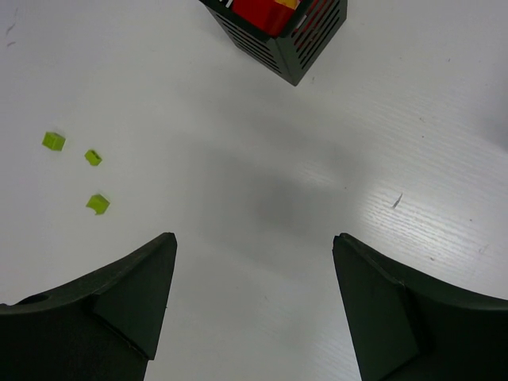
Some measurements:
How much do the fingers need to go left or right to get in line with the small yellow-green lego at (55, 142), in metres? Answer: left 0.225 m
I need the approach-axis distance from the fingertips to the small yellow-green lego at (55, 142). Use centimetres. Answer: 19.3 cm
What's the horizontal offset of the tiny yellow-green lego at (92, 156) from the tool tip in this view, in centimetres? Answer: left 18.0 cm
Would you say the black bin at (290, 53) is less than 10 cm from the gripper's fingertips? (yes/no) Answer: no
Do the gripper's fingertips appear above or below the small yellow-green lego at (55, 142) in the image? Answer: below
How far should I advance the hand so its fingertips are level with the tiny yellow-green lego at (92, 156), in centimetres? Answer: 17.6 cm
